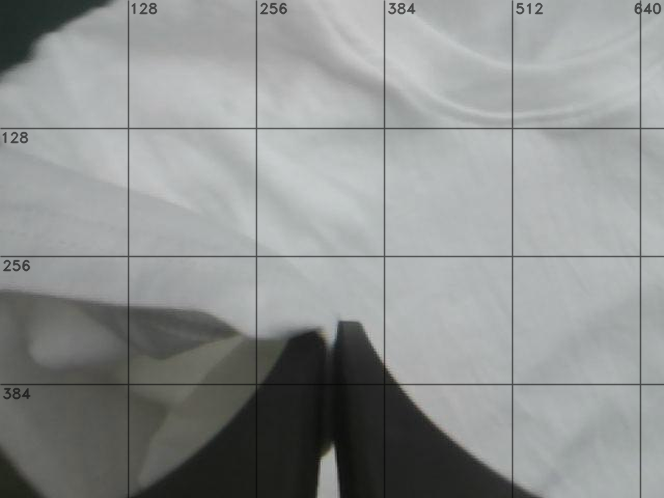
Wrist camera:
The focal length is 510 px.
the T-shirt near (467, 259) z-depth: 19.8 cm
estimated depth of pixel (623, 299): 21.0 cm
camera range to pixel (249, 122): 18.0 cm
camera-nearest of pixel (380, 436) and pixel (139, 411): pixel (380, 436)
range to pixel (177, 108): 17.5 cm
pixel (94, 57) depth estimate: 17.1 cm
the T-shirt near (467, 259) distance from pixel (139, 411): 13.0 cm
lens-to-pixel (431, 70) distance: 19.1 cm
